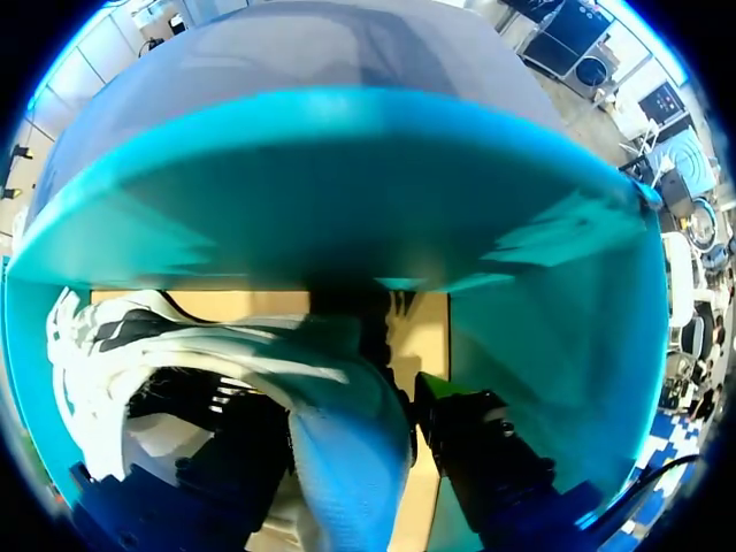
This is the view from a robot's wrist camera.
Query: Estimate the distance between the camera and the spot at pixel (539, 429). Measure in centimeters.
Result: approximately 6.1 cm
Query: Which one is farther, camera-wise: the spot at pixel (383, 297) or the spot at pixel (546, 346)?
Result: the spot at pixel (383, 297)
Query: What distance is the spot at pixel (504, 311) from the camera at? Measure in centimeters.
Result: approximately 9.5 cm
